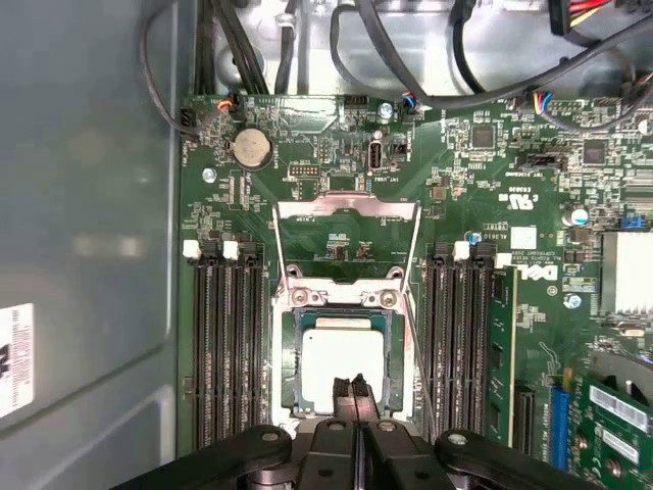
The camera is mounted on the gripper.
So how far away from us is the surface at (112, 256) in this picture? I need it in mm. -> The camera is 164 millimetres from the surface at (112, 256).
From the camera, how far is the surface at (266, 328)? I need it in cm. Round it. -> Depth: 22 centimetres.
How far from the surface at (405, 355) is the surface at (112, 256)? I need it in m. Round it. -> Roughly 0.15 metres.
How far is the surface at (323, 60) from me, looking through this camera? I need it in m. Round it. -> Somewhere near 0.23 metres.
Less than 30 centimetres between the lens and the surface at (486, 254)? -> Yes.
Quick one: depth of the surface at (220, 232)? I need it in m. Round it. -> It's about 0.22 metres away.
